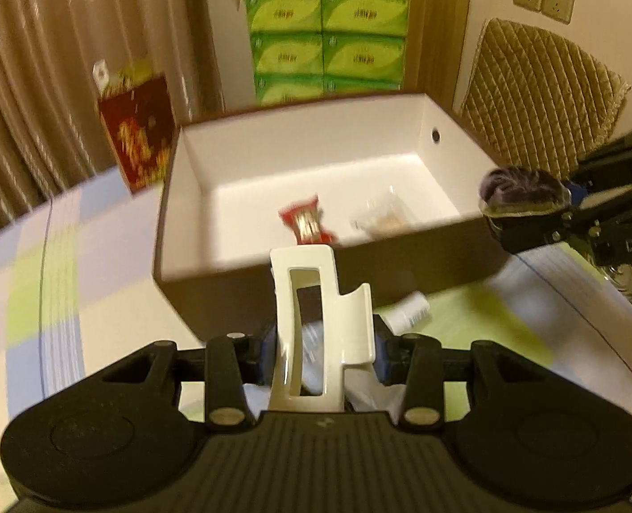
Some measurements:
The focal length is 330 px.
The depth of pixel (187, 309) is 257 mm.
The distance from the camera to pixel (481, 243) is 281 mm.
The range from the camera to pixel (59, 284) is 361 mm.
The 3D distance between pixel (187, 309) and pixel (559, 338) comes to 382 mm.
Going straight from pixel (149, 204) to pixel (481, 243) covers 442 mm.
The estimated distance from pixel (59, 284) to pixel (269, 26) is 513 mm.
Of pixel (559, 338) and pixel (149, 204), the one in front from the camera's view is pixel (559, 338).
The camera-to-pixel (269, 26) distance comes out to 454 mm.
